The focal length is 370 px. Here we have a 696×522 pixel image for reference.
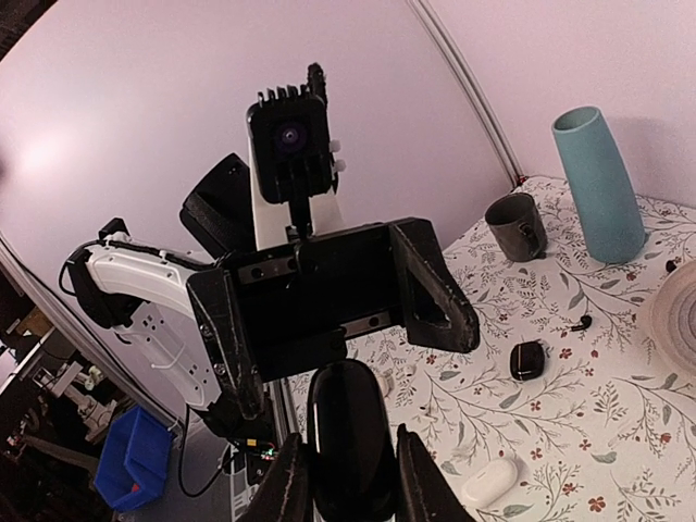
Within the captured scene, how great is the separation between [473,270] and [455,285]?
536 mm

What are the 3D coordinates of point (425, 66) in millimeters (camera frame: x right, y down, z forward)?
(163, -409, 711)

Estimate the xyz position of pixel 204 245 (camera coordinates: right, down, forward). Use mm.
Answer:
(-111, -10, 272)

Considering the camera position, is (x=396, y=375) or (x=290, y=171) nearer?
(x=290, y=171)

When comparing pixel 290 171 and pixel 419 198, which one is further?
pixel 419 198

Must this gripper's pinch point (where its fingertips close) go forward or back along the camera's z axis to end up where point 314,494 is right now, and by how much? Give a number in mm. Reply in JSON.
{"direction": "back", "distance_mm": 18}

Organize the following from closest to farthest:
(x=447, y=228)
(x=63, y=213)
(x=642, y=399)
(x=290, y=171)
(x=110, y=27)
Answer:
(x=290, y=171), (x=642, y=399), (x=110, y=27), (x=63, y=213), (x=447, y=228)

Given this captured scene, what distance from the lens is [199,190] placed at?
0.242m

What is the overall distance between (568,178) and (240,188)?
1.348 ft

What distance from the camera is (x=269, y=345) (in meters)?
0.193

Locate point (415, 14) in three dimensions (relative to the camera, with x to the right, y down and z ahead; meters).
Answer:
(0.142, -0.522, 0.670)

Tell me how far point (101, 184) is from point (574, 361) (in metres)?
0.831

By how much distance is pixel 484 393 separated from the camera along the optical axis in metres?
0.436

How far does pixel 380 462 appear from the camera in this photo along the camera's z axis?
0.080m

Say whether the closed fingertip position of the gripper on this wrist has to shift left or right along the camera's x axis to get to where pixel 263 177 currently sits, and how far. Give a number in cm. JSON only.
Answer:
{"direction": "left", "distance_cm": 4.2}

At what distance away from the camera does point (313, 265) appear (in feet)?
0.627

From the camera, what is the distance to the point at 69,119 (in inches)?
21.43

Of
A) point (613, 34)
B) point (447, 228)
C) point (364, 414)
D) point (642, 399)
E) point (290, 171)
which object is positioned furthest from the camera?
point (447, 228)

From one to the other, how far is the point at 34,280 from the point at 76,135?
1.051 ft

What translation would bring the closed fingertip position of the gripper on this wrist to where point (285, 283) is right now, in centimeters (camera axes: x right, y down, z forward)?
(-3.6, -3.9, 10.3)

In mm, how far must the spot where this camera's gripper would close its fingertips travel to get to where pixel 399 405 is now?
450

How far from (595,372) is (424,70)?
0.656 meters

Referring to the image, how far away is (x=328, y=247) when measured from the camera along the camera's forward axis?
19.0 centimetres

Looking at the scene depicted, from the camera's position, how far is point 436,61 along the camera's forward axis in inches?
28.10

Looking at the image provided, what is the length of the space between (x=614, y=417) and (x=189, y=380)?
0.548 m

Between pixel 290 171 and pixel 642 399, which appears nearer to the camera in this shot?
pixel 290 171

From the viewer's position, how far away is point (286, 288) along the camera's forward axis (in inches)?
7.77
